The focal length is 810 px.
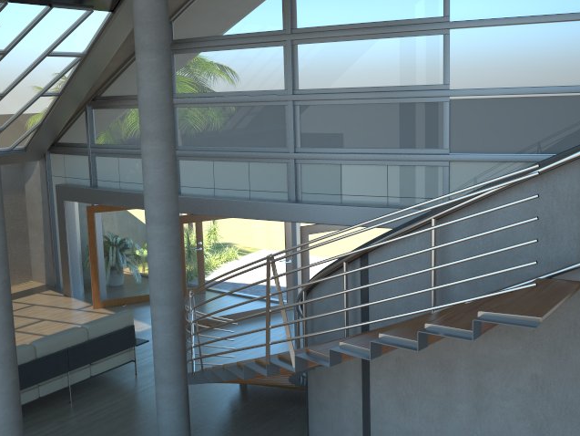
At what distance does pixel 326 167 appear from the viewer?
12206 mm

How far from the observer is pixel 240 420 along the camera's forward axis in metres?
9.81

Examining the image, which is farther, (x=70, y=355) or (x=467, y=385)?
(x=70, y=355)

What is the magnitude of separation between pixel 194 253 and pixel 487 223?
8.41 metres

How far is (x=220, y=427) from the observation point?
379 inches

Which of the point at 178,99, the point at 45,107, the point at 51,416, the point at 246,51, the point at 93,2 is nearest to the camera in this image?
the point at 51,416

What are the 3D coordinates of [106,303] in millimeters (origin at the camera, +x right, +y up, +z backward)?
(-3521, -1630, -15385)

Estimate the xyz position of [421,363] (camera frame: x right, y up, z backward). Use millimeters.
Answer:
(1044, -1157, -6423)

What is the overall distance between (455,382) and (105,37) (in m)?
8.88

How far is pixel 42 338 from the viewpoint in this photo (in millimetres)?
10301

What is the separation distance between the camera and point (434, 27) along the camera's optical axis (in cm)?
1101

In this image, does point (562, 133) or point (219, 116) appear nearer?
point (562, 133)

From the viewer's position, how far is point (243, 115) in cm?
1293

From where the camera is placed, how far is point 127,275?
611 inches

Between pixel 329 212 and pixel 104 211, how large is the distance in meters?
5.18

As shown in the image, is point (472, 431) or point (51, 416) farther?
point (51, 416)

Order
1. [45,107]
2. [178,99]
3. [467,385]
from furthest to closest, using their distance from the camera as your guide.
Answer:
[45,107]
[178,99]
[467,385]

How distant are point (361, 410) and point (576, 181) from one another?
292 cm

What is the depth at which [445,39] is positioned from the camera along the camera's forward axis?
36.1ft

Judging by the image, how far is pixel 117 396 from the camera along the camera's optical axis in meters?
10.7

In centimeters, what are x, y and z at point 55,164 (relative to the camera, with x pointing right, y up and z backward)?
(-482, 110, -1659)

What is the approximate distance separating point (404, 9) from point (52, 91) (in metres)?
6.42

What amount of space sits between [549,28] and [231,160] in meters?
5.30
